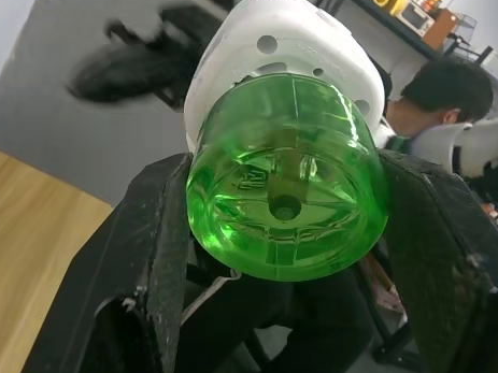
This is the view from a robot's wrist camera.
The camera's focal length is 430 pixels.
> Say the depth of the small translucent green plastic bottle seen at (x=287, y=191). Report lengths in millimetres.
91 mm.
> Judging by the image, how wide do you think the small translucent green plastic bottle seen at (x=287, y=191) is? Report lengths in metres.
0.041 m.
